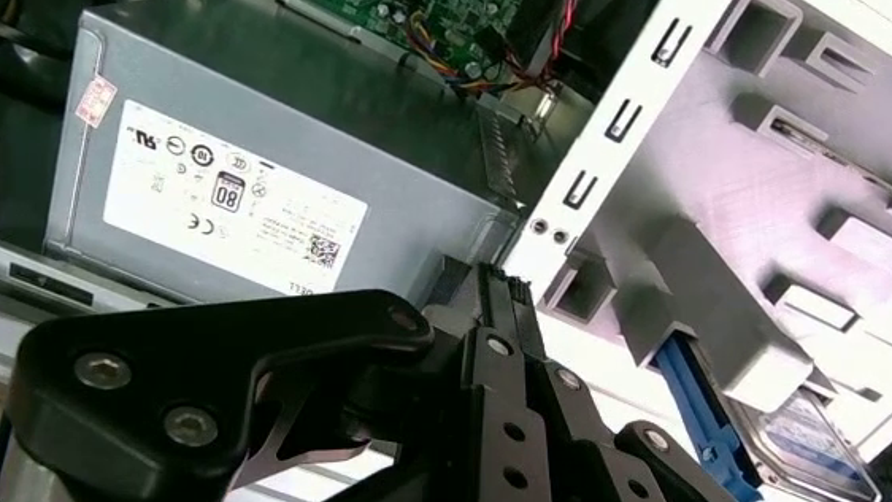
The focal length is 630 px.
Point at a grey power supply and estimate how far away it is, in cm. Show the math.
Position in the image: (251, 154)
Edges: (66, 120), (519, 192)
Size in pixels = sqrt((519 - 66)^2 + (192 - 120)^2) = 459 px
Actual size ≈ 14.4 cm
Depth = focal length * actual size / size in pixels = 630 * 14.4 / 459 = 19.8 cm
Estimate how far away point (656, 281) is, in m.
0.384
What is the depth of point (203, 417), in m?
0.075
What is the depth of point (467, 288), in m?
0.197
